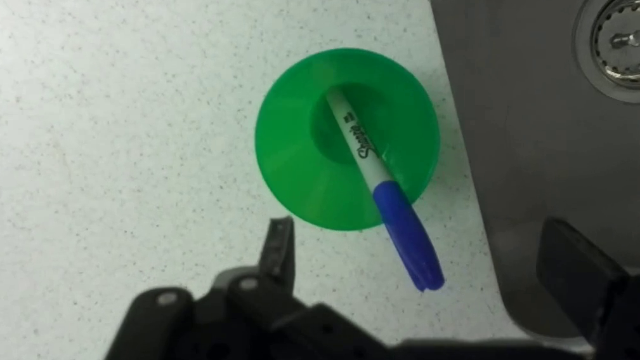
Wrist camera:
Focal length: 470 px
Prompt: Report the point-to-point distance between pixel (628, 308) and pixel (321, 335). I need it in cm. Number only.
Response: 6.6

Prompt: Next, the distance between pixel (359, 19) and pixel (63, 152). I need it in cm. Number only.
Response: 20.0

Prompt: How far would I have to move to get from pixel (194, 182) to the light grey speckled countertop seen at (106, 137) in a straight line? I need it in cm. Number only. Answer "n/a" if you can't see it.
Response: 6.0

